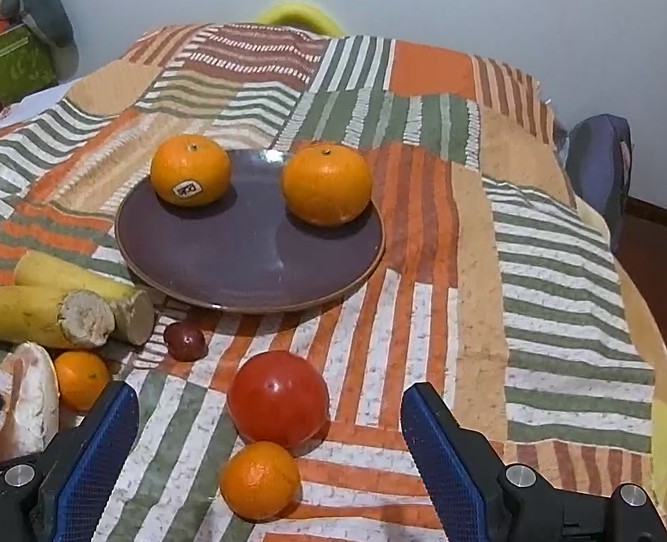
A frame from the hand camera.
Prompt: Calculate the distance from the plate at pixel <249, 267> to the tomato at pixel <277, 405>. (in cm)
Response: about 12.1 cm

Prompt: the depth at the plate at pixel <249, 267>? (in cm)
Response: about 28.5 cm

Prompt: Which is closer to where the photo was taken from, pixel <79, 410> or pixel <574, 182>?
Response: pixel <79, 410>

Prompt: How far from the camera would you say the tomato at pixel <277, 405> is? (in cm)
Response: about 18.7 cm

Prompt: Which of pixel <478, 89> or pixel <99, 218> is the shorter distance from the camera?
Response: pixel <99, 218>

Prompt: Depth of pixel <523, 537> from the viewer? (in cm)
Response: about 5.8 cm

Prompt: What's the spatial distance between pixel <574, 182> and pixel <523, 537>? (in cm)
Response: about 140.3 cm

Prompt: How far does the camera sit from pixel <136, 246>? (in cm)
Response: about 26.7 cm

